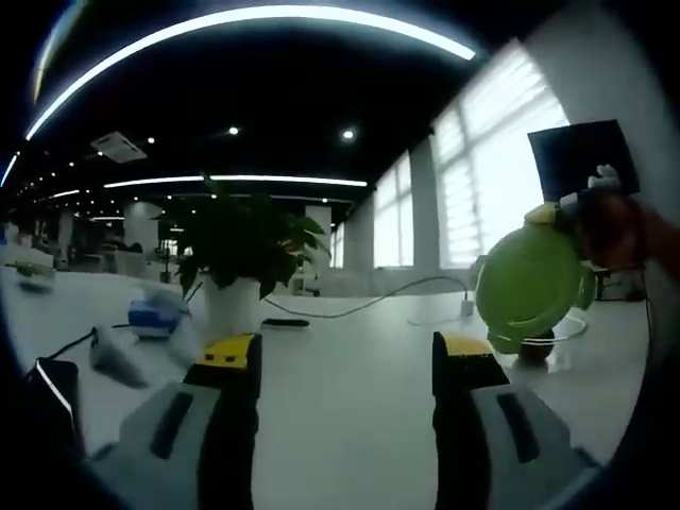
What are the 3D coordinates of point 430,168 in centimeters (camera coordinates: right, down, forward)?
(106.2, -94.4, 261.1)

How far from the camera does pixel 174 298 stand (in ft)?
1.020

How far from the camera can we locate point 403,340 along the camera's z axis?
43.0cm

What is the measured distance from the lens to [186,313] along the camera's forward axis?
1.010 ft

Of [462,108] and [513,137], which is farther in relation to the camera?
[462,108]

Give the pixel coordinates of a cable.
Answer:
(363,307)

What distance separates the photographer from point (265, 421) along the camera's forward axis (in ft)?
0.501

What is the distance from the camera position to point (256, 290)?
0.411 m

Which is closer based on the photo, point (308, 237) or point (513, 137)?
point (308, 237)

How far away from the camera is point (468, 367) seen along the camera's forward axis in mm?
72

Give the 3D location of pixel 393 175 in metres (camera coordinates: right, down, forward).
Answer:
(0.836, -1.205, 3.873)

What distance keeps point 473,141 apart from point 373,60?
4.533 feet

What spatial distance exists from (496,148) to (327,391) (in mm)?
2096

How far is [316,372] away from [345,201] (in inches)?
223.20

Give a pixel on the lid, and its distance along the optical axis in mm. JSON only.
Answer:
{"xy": [528, 282], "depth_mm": 192}

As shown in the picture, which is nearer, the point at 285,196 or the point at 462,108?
the point at 462,108

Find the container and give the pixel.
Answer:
(553, 338)

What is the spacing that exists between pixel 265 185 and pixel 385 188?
8.828 feet

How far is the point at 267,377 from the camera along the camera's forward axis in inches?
9.75

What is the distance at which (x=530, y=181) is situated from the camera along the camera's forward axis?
118.7 cm

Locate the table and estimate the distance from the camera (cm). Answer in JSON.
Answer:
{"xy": [340, 340], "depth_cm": 43.7}
